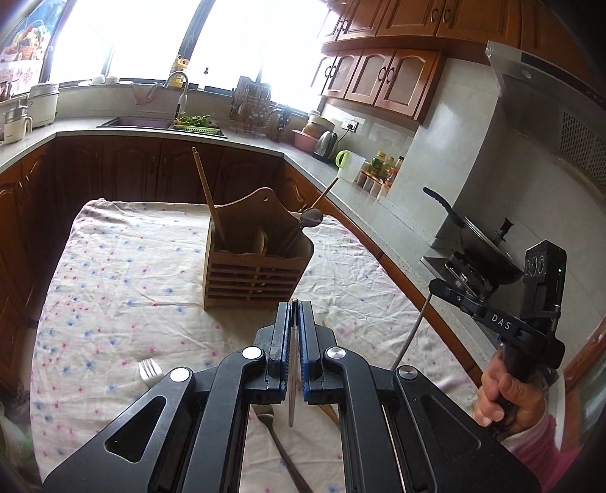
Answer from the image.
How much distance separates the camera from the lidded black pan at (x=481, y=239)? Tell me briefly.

The depth of the lidded black pan at (x=481, y=239) is 0.541 m.

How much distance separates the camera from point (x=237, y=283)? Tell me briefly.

The depth of point (x=237, y=283) is 0.333 m.

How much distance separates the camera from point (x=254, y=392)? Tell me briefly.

The depth of point (x=254, y=392) is 0.062 m.

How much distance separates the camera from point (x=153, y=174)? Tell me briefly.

The depth of point (x=153, y=174) is 1.109 m.

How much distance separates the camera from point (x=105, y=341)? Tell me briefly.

The depth of point (x=105, y=341) is 0.223 m.

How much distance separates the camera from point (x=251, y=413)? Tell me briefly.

The depth of point (x=251, y=413) is 0.234 m.

